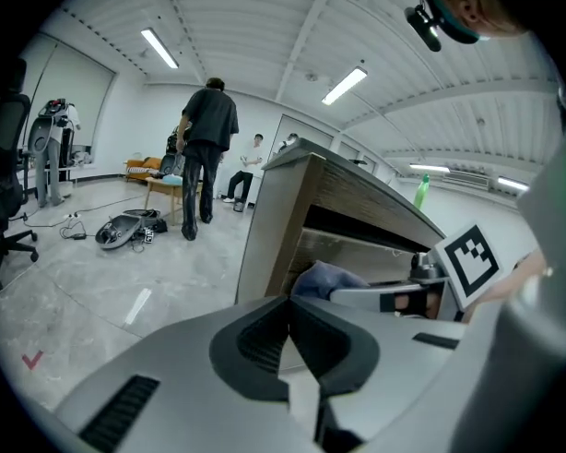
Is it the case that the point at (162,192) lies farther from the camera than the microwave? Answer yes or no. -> I don't see any microwave in this image.
distance camera the cabinet at (290,224)
[inches] Use a full sentence. -> The distance from the camera to the cabinet at (290,224) is 6.2 inches.
Which is at less depth: the point at (368,244) or the point at (179,282)? Use a full sentence. -> Comparing how far the point at (368,244) and the point at (179,282) are from the camera, the nearer is the point at (368,244).
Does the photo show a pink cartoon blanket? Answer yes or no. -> no
Find the cloth and give the pixel. -> (320,280)
Check whether the camera can see a person. Answer yes or no. -> yes
The point at (328,268) to the point at (265,160), how far, in inches? Use a full sentence. -> From the point at (328,268) to the point at (265,160) it is 143.0 inches.
